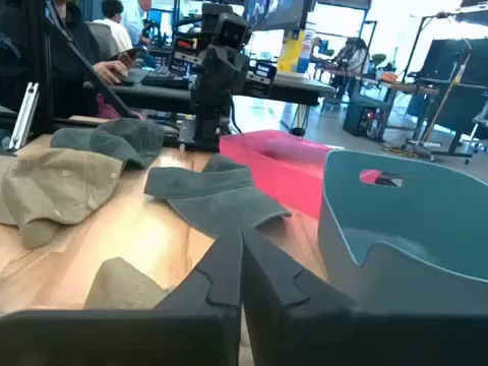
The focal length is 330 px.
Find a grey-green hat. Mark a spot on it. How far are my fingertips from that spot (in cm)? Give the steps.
Where the fingertips would meet: pixel (241, 241), depth ≈ 10.9 cm
Grey-green hat: pixel (112, 138), depth ≈ 58.7 cm
Forward = object depth - fingertip depth = 58.7 - 10.9 = 47.8 cm
Right of the fingertips ≈ -18.4 cm
Down from the fingertips ≈ -10.1 cm
Total distance = √(forward² + right² + down²) = √(47.8² + (-18.4)² + (-10.1)²) = 52.2 cm
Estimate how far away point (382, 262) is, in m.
0.245
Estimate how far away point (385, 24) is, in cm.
436.5
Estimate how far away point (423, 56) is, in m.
4.259
